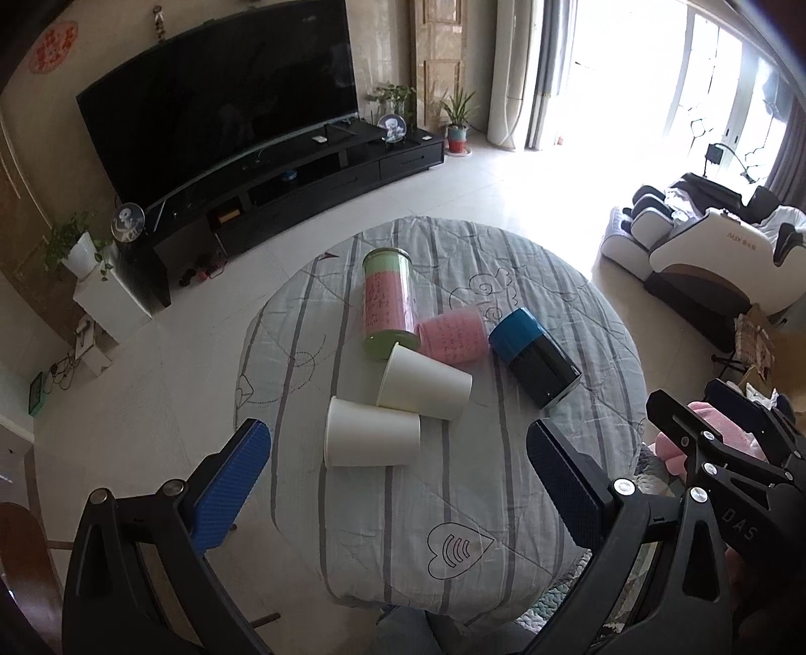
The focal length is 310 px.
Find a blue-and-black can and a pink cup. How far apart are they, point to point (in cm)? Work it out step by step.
Blue-and-black can: pixel (522, 342), depth ≈ 31.8 cm
Pink cup: pixel (452, 337), depth ≈ 32.9 cm
Offset across the image ≈ 7.7 cm
Depth offset = 32.9 - 31.8 = 1.1 cm
Distance = √(offset across the image² + depth offset²) = √(7.7² + 1.1²) = 7.8 cm
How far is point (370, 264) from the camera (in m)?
0.384
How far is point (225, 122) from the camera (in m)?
1.120
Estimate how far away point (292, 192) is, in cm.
145.2
